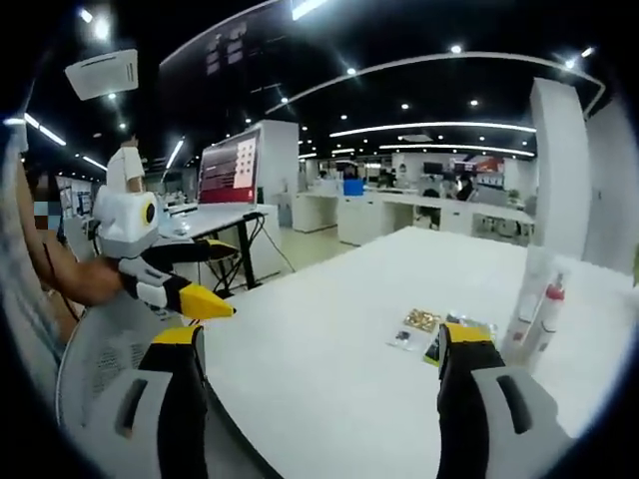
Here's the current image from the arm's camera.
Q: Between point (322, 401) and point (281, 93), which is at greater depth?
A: Point (281, 93).
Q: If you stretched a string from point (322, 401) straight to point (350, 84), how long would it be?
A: About 4.21 m.
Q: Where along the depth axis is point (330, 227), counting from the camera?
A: About 4.28 m.
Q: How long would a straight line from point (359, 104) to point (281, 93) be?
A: About 1.71 m.
